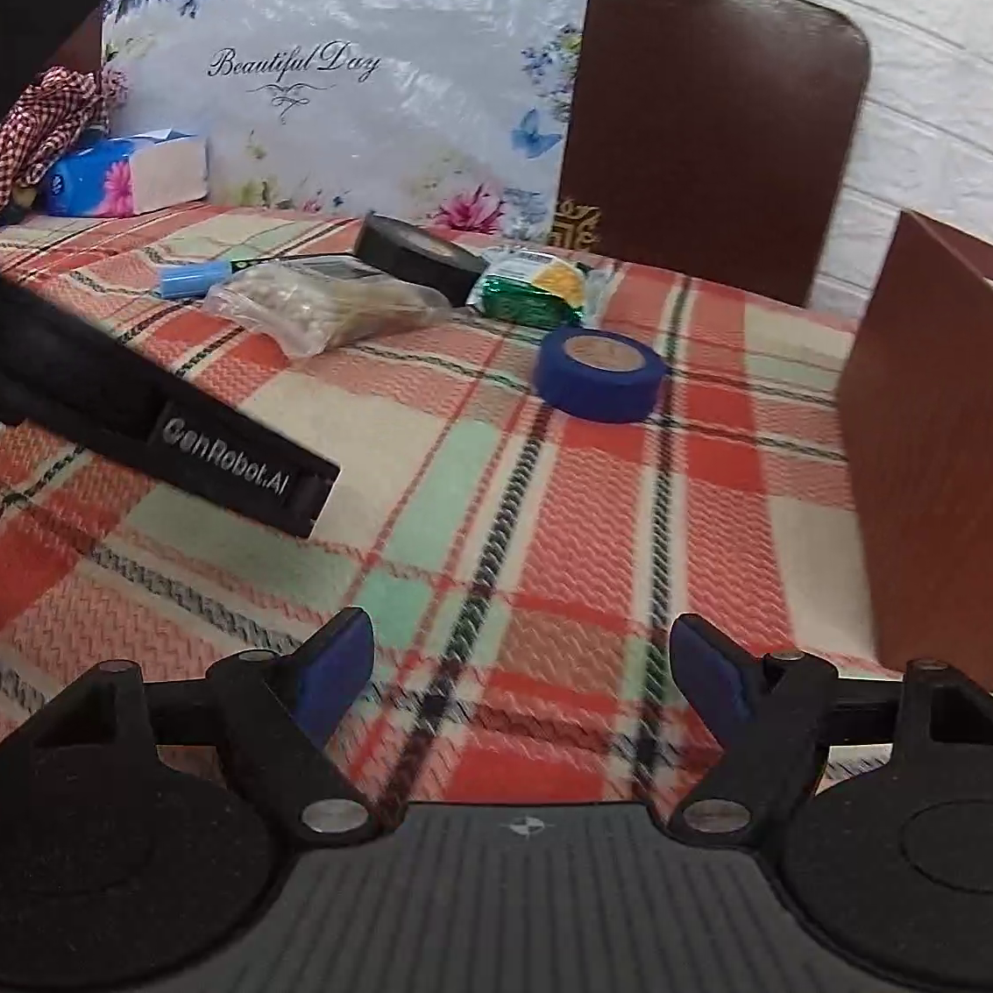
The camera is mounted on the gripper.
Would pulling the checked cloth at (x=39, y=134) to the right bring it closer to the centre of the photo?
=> yes
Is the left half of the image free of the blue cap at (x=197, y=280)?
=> no
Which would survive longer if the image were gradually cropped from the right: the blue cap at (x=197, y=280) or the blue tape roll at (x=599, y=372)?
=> the blue cap
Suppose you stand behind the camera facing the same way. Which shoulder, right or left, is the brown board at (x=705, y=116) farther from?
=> left
